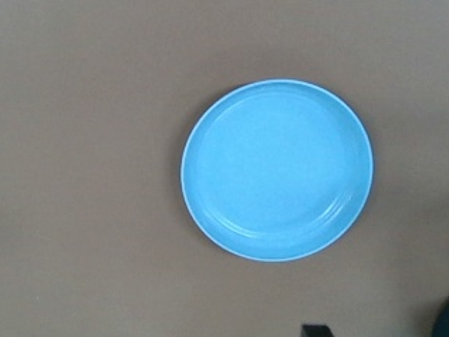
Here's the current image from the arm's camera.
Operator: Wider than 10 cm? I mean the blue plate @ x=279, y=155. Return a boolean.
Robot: true
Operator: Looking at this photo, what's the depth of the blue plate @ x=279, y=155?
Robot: 58.3 cm
